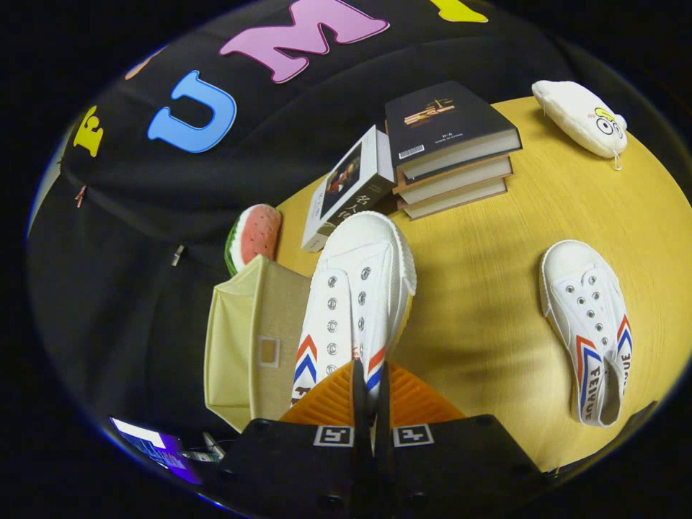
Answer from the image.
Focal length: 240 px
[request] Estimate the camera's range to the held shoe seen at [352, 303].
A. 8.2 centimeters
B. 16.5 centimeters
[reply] B. 16.5 centimeters
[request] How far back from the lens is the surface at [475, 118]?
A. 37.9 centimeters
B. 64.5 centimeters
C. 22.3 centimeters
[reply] C. 22.3 centimeters
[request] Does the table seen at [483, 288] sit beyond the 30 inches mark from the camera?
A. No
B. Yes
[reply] A. No
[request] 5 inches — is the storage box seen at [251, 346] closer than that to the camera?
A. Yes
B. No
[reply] B. No
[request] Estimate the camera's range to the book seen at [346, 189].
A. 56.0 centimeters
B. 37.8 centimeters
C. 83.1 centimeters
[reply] B. 37.8 centimeters
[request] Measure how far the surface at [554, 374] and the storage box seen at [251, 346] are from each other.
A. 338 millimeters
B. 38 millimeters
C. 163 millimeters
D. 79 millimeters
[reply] A. 338 millimeters
